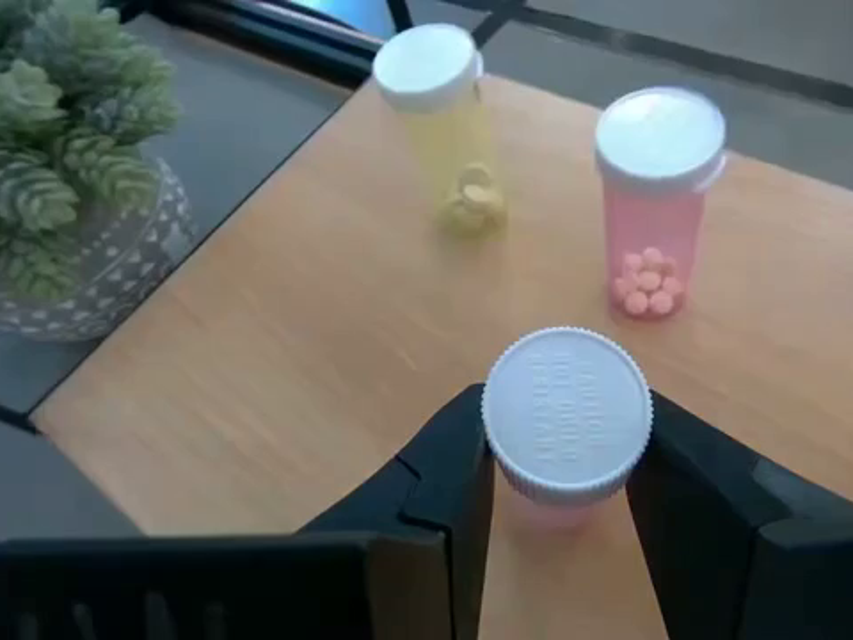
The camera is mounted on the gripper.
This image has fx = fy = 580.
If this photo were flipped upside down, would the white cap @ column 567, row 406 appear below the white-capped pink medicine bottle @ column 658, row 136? No
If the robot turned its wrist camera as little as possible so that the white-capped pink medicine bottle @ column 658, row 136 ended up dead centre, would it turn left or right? Right
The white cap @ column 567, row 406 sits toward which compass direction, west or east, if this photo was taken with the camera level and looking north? East
